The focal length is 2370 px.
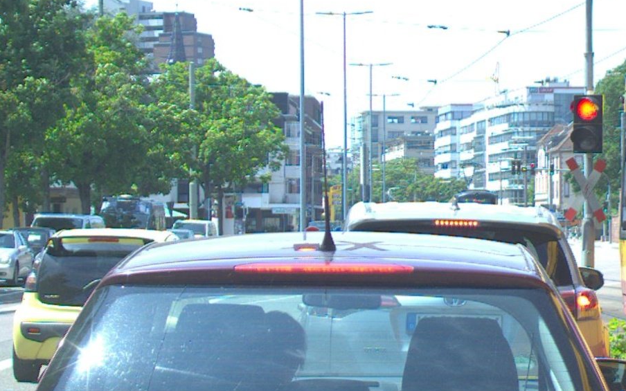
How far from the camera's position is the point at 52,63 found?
72466mm

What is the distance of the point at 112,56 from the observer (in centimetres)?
7545

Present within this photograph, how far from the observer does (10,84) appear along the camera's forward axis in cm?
6455

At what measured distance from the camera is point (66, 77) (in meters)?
70.8

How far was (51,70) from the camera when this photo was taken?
237 feet

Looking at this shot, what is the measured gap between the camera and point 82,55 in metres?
73.4

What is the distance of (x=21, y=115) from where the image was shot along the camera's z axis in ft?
237
